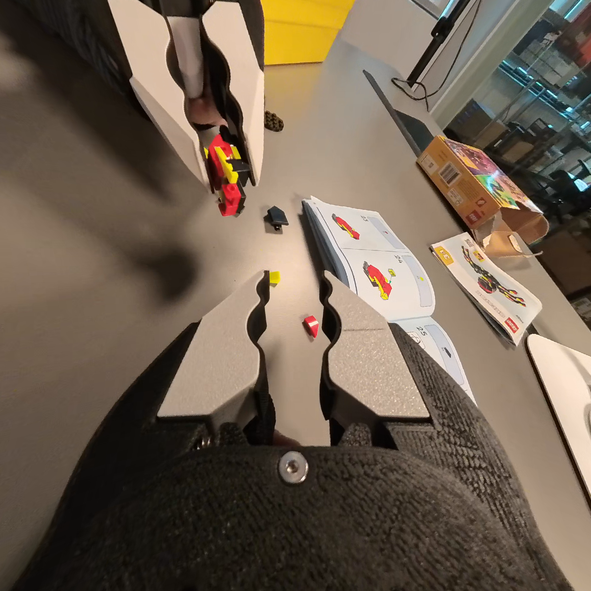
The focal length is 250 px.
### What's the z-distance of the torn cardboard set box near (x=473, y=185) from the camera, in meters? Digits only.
0.350

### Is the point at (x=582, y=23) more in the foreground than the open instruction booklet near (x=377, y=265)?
No

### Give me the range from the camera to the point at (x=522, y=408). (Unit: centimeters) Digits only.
23.1

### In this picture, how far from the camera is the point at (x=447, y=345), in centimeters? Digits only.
21.9

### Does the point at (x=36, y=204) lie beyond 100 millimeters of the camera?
Yes

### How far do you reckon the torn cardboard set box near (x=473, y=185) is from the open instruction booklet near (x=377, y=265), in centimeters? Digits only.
26.0

